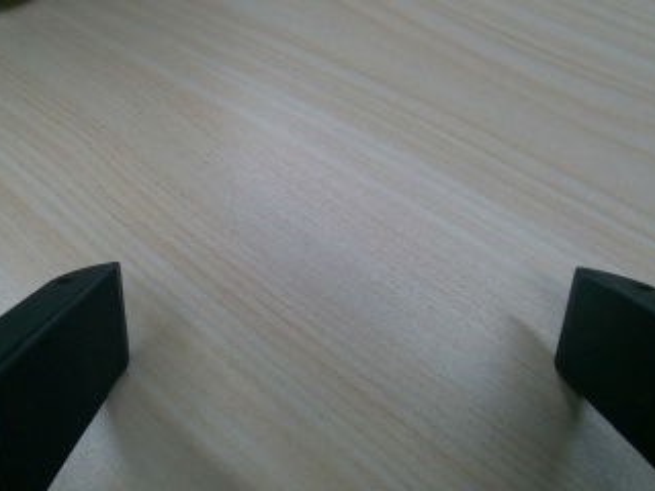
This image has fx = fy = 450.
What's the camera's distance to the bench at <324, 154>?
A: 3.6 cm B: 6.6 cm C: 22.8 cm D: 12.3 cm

D: 12.3 cm

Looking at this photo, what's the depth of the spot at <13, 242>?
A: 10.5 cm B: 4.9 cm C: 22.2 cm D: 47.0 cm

A: 10.5 cm

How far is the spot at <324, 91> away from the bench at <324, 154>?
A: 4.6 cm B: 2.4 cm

B: 2.4 cm

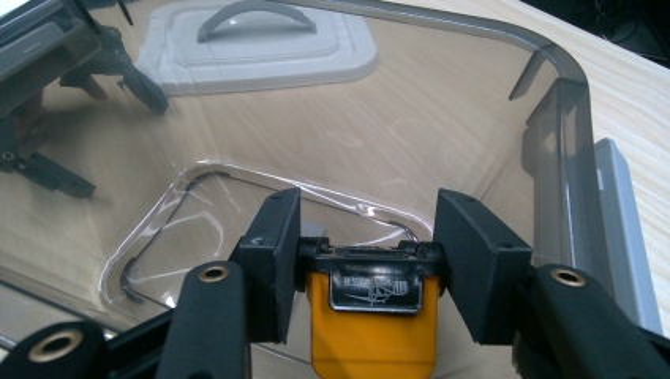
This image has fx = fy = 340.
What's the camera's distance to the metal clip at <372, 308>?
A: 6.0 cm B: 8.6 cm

B: 8.6 cm

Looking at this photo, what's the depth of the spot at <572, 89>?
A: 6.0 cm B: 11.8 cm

B: 11.8 cm

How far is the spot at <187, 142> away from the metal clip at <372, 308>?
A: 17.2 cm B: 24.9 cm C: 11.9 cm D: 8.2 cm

B: 24.9 cm

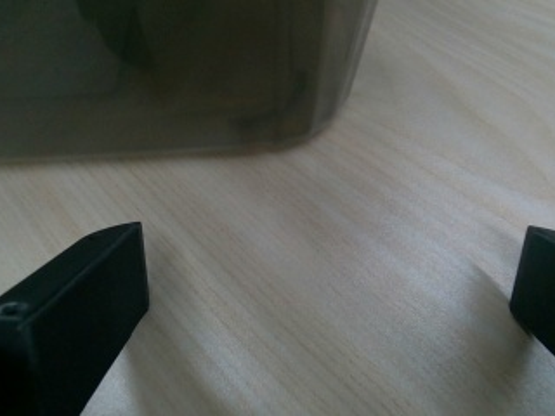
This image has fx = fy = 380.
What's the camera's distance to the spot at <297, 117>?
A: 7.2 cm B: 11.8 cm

B: 11.8 cm

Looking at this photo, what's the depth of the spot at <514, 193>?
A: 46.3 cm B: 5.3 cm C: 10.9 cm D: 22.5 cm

C: 10.9 cm

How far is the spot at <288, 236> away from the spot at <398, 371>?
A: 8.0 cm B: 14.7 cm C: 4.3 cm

C: 4.3 cm

